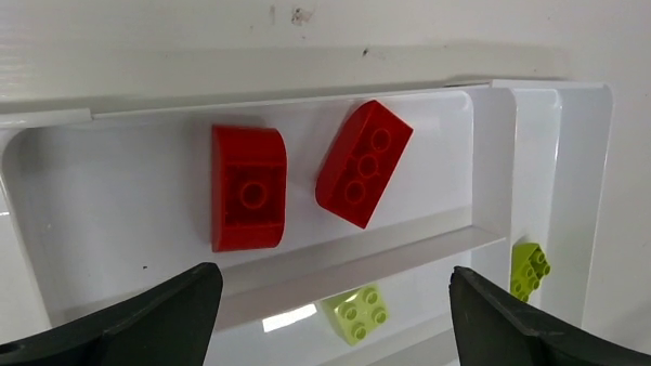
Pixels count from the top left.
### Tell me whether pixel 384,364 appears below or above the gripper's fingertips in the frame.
Below.

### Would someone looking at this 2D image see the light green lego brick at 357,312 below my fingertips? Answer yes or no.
Yes.

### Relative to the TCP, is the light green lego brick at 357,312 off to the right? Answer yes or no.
Yes.

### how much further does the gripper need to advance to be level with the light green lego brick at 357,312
40 mm.

